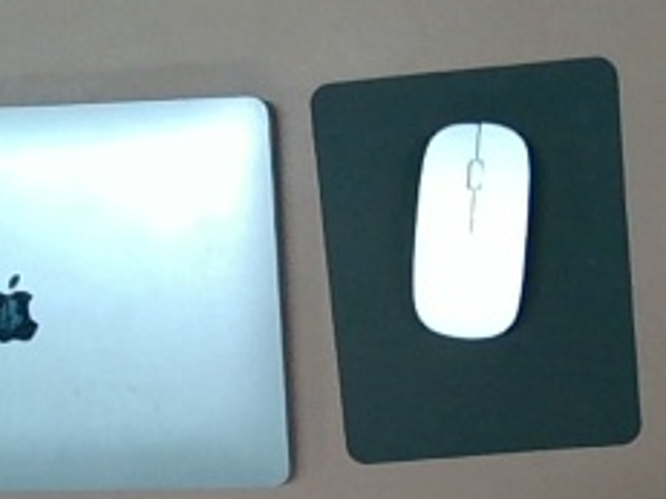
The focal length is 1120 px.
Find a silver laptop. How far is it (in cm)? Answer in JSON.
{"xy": [7, 298], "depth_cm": 61.9}
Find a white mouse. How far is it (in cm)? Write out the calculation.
Pixel: (474, 174)
Edge pixels: (462, 339), (480, 126)
Size in the image = sqrt((480 - 462)^2 + (339 - 126)^2) = 214 px
Physical size: about 11.2 cm
Depth = focal length * physical size / size in the image = 1120 * 11.2 / 214 = 58.6 cm
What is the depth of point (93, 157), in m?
0.604
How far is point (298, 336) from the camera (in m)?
0.620
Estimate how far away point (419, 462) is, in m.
0.629
